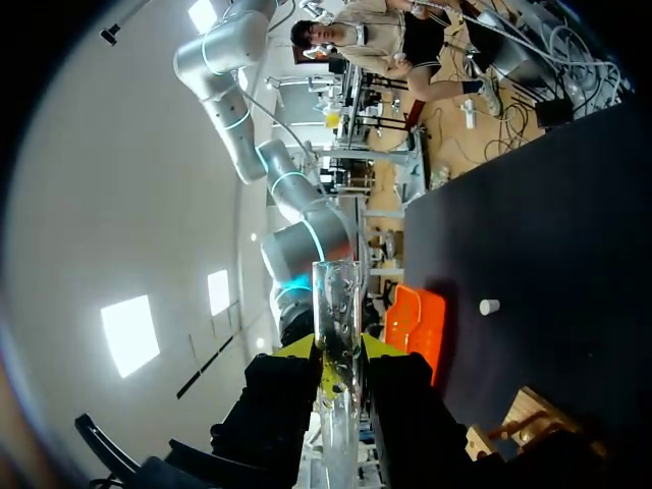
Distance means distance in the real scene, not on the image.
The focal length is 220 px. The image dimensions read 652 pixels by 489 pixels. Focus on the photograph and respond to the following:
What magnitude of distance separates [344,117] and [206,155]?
2678 mm

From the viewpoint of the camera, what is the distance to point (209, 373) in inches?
88.56

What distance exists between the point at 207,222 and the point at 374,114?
3.55 metres

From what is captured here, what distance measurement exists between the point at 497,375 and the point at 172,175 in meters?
2.70

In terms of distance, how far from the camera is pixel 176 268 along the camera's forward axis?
1.90 m

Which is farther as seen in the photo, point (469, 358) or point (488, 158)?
point (488, 158)

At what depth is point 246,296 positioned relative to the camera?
3.79 m

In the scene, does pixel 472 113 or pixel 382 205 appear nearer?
pixel 472 113

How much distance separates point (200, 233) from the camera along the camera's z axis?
2.39 meters

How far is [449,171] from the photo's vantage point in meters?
1.51

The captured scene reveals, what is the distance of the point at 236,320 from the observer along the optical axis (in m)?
3.48

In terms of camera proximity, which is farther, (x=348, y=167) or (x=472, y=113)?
(x=348, y=167)

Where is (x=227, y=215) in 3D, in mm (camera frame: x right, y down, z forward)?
(-1806, -661, 3212)

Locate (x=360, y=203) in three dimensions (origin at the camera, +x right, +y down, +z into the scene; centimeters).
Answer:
(19.6, -44.7, 181.0)

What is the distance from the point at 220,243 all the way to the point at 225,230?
0.28 m

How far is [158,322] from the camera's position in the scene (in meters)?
1.49

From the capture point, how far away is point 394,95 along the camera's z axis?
2582 mm
